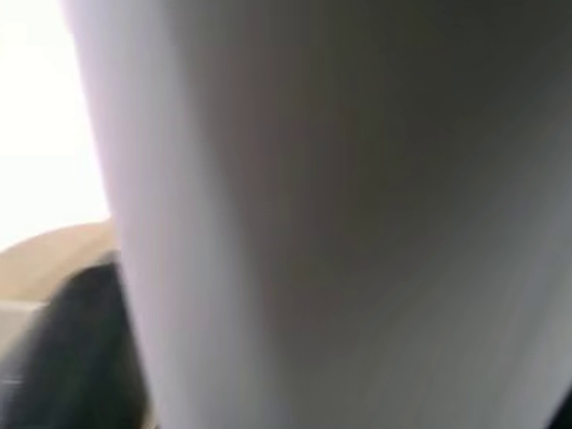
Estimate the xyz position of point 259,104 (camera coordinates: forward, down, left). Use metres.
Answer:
(0.047, -0.009, 0.002)

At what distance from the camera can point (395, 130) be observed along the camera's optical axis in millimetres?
46

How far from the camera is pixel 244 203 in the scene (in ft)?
0.170

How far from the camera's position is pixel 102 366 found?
0.203 feet

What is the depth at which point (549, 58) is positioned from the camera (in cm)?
4.4

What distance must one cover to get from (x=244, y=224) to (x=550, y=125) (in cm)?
2.6

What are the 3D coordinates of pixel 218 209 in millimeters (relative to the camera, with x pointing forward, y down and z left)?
(53, 0, 6)

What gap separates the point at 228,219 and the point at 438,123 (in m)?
0.020

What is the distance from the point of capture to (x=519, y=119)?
0.046m

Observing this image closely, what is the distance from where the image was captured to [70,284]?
0.071 metres

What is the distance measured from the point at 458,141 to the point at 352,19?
1.3 centimetres

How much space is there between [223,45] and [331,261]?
20 millimetres

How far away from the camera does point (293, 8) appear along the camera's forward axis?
0.044m

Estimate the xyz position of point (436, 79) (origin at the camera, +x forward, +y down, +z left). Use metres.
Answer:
(0.045, -0.010, -0.011)

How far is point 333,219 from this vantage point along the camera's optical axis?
5.0cm

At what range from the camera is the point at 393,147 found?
47 millimetres
